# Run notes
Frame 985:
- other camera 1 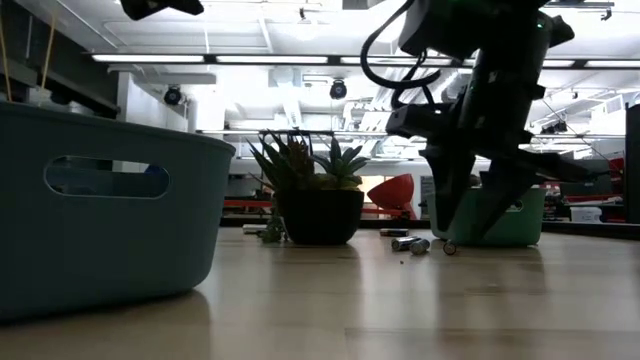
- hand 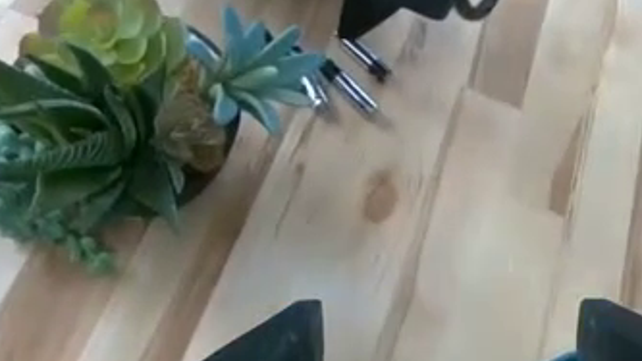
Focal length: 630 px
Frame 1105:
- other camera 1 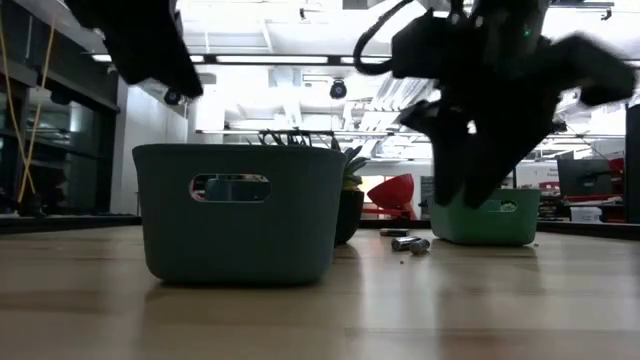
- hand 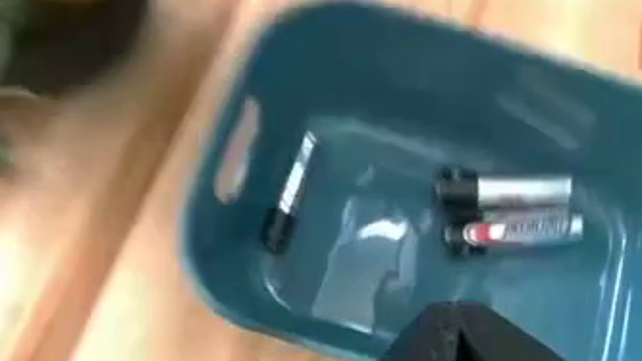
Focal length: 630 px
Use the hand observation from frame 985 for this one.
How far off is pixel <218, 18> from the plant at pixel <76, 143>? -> 17.7 cm.
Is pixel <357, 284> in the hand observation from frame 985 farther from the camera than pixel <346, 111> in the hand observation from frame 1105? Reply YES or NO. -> YES.
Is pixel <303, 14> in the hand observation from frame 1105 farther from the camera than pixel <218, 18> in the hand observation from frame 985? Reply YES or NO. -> NO.
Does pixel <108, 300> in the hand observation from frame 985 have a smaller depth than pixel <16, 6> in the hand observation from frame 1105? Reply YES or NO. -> NO.
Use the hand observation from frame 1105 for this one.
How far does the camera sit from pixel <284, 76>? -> 21.3 cm.
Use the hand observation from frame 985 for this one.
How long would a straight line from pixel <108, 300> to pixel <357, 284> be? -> 12.6 cm.
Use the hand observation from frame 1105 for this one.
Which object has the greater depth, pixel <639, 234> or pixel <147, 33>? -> Pixel <147, 33>.
